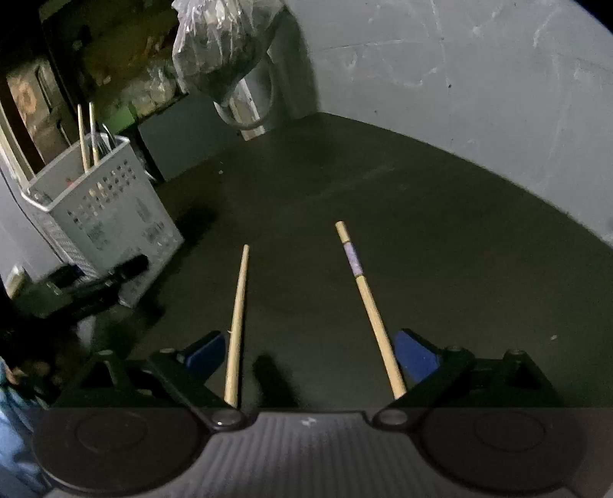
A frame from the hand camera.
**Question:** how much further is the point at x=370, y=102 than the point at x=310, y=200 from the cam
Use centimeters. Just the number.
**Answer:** 9.1

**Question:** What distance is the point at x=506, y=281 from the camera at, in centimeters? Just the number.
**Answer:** 16.4

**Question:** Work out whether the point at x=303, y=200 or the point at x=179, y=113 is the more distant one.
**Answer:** point at x=179, y=113

